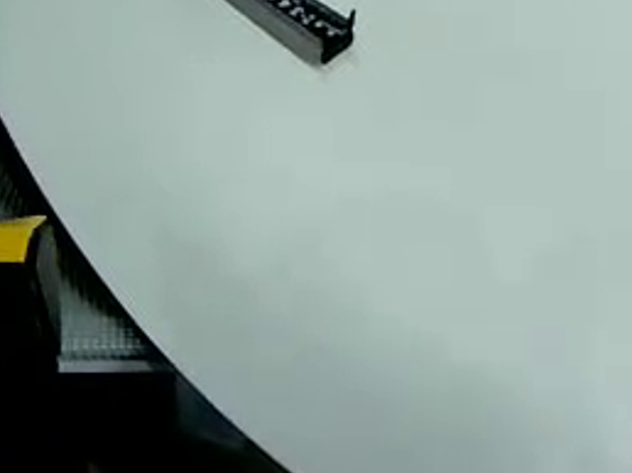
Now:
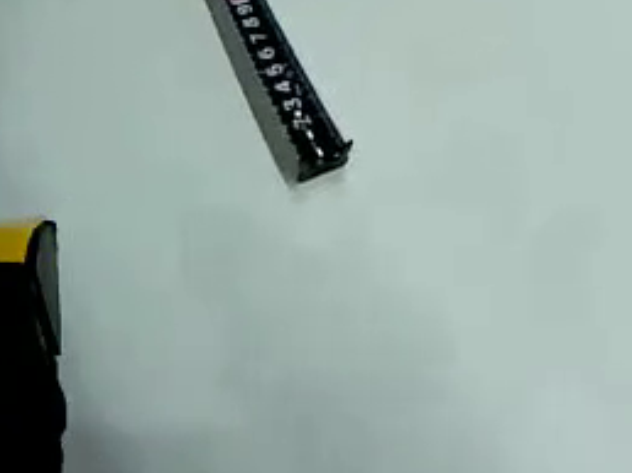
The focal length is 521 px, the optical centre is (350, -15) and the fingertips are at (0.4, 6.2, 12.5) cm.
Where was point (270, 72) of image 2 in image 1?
out of view
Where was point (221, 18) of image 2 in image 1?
out of view
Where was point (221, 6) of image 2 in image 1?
out of view
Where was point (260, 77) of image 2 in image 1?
[266, 2]
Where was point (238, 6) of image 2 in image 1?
out of view
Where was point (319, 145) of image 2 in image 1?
[329, 28]
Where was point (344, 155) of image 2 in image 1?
[349, 31]
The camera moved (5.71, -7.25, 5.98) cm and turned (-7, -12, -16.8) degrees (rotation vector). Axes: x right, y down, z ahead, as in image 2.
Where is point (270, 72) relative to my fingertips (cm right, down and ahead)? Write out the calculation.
Same point in image 1: out of view, so can't triangulate
Depth by eye ≈ 23.4 cm
Right of the camera = (x − centre x) × depth ÷ focal length = (270 − 350) × 23.4 ÷ 521 = -3.6 cm
Down from the camera = (y − centre y) × depth ÷ focal length = (72 − (-15)) × 23.4 ÷ 521 = 3.9 cm
Offset = (right, down, depth) − fingertips = (-3.6, 3.9, 23.4) − (0.4, 6.2, 12.5) = (-4.0, -2.3, 10.9) cm
Between the fingers? no
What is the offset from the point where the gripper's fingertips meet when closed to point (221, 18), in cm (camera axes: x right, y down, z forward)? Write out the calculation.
Same point in image 1: out of view, so can't triangulate
Depth by eye ≈ 25.8 cm
Right of the camera = (x − centre x) × depth ÷ focal length = (221 − 350) × 25.8 ÷ 521 = -6.4 cm
Down from the camera = (y − centre y) × depth ÷ focal length = (18 − (-15)) × 25.8 ÷ 521 = 1.6 cm
Offset = (right, down, depth) − fingertips = (-6.4, 1.6, 25.8) − (0.4, 6.2, 12.5) = (-6.8, -4.6, 13.3) cm
Between the fingers? no
